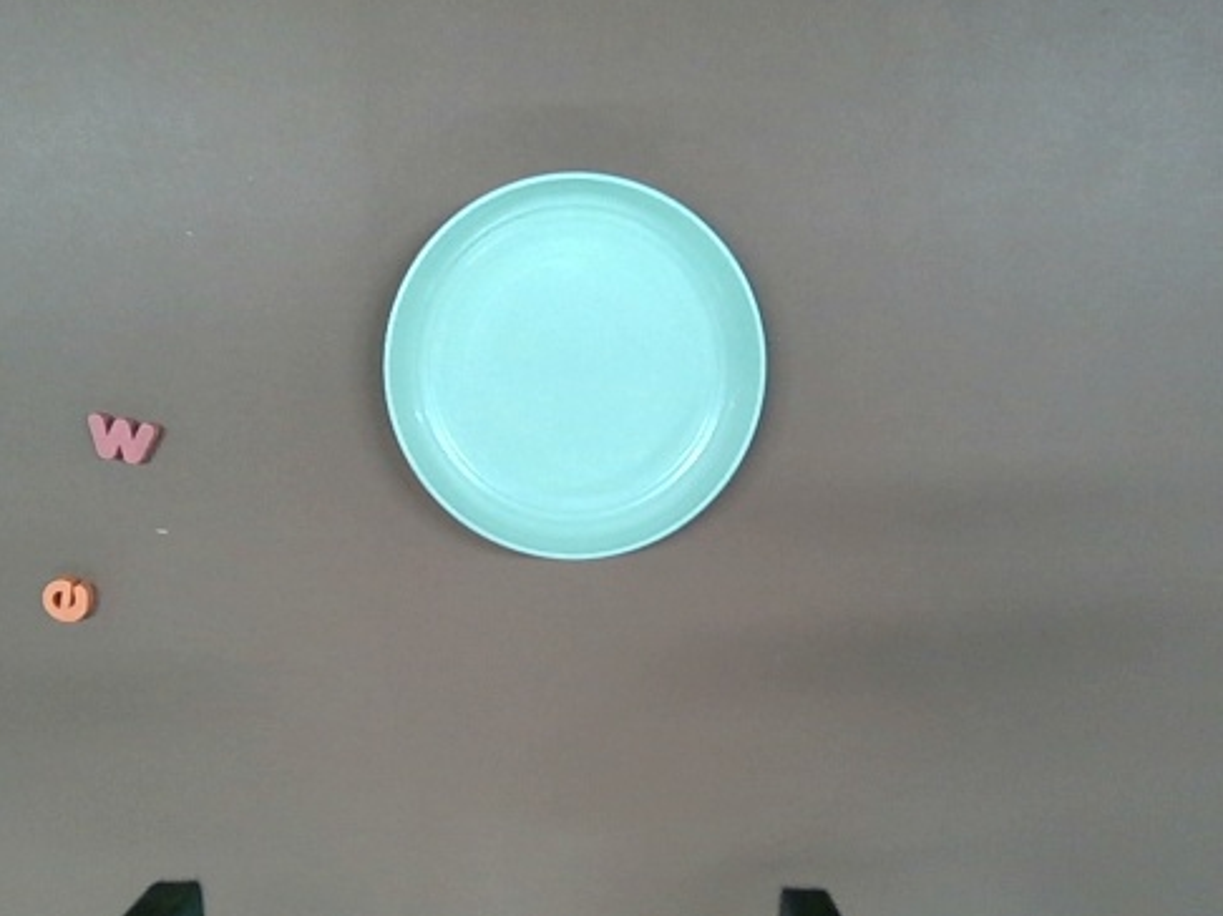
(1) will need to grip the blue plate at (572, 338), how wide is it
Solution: 0.196 metres
